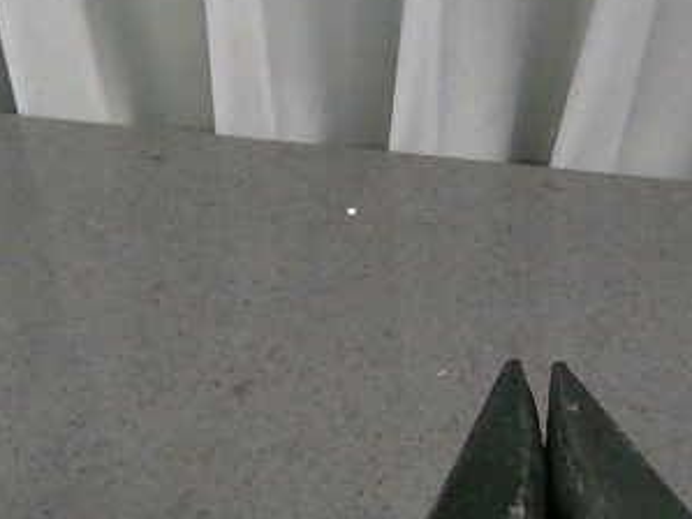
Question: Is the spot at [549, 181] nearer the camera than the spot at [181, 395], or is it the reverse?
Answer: The spot at [181, 395]

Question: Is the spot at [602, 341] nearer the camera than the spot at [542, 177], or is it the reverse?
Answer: The spot at [602, 341]

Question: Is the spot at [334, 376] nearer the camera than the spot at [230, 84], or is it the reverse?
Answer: The spot at [334, 376]

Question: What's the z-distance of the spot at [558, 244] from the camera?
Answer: 23.1 inches

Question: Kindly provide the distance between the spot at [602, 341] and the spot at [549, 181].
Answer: 6.9 inches

